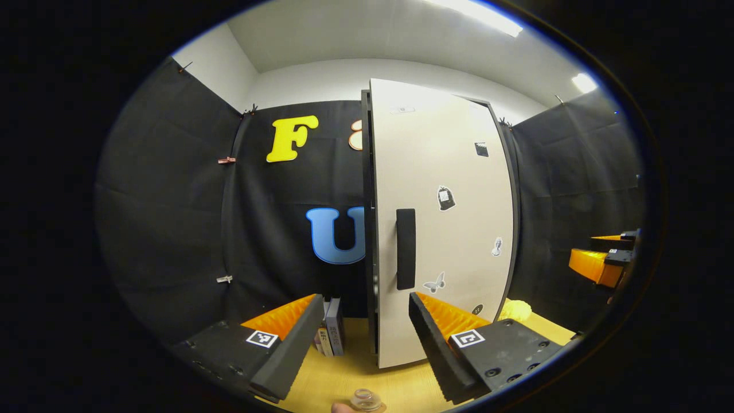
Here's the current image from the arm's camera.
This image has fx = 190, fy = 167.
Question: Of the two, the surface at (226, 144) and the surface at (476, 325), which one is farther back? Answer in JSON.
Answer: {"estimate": "surface at (226, 144)"}

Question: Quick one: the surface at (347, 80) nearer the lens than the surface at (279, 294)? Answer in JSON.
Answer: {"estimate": false}

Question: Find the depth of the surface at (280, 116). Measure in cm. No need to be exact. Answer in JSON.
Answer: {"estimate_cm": 87}

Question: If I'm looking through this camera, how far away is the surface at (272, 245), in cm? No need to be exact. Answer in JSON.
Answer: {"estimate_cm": 80}

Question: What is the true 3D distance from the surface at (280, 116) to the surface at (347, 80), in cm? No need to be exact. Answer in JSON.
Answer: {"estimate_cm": 53}

